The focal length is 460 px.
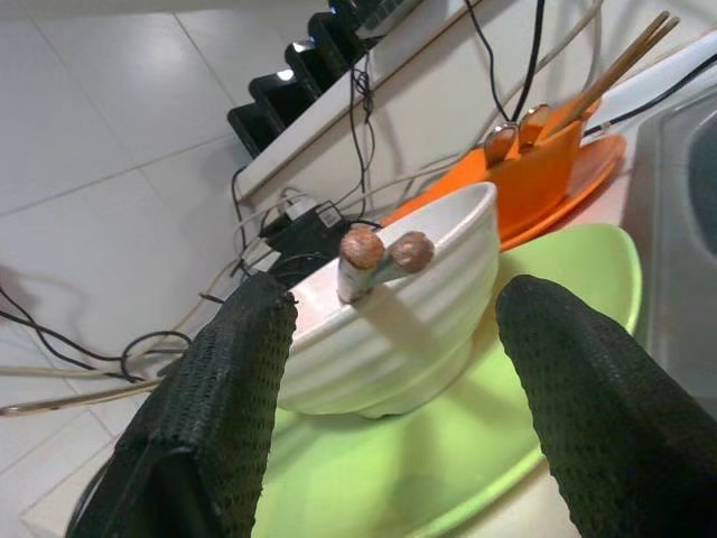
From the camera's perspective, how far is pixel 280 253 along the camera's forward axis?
0.715m

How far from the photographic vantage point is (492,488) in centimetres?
11.8

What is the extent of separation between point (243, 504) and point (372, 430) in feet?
0.466

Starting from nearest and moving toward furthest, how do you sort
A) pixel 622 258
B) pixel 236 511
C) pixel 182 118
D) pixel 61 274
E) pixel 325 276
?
pixel 236 511, pixel 622 258, pixel 325 276, pixel 61 274, pixel 182 118

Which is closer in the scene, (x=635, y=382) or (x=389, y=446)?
(x=635, y=382)

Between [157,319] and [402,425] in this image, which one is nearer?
[402,425]

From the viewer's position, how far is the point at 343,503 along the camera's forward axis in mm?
167

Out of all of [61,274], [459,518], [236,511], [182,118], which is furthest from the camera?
[182,118]

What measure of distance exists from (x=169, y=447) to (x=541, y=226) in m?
0.298

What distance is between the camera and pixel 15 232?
2.055 feet

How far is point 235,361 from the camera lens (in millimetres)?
70

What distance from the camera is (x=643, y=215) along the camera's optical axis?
0.264 meters

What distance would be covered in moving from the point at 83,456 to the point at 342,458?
55.2 cm

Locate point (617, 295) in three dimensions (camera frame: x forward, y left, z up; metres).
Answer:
(0.168, -0.095, -0.010)

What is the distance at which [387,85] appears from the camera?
25.31 inches

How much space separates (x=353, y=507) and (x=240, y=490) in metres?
0.111

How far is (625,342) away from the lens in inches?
2.82

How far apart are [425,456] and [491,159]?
204mm

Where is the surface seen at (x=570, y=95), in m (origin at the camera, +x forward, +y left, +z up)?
(0.532, -0.245, 0.206)

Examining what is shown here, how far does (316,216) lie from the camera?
71.2 cm

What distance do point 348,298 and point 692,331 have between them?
0.383 feet

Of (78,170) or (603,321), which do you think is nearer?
(603,321)

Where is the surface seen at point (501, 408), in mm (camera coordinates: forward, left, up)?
(162, -49, -50)
